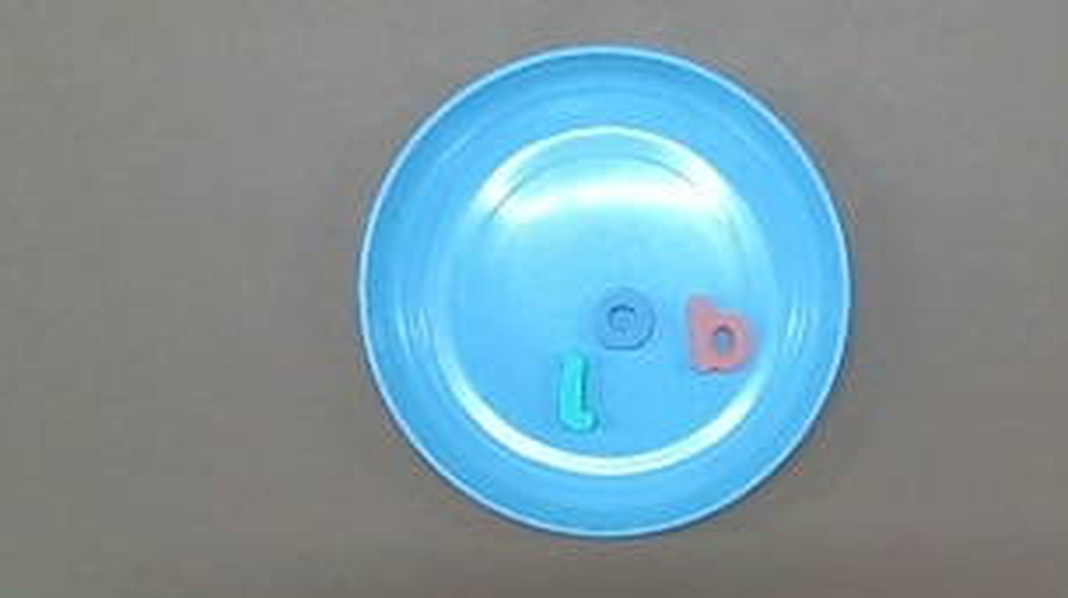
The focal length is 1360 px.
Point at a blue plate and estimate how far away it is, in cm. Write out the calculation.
Pixel: (481, 236)
Endpoints: (430, 118), (779, 467)
Apparent size = √((779 − 430)² + (467 − 118)²) = 494 px
Actual size ≈ 20.0 cm
Distance = focal length × actual size / apparent size = 1360 × 20.0 / 494 = 55.1 cm
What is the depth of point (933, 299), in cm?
57.4
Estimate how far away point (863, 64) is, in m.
0.56
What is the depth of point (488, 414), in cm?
56.8
